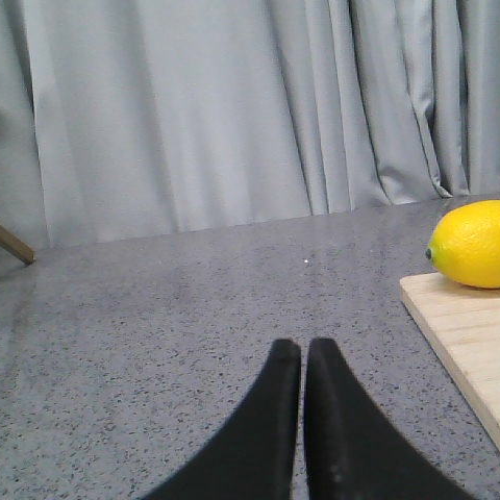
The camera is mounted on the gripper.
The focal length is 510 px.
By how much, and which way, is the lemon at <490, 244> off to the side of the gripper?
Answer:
About 5 inches to the right.
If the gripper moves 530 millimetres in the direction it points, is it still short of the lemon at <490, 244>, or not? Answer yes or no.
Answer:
No.
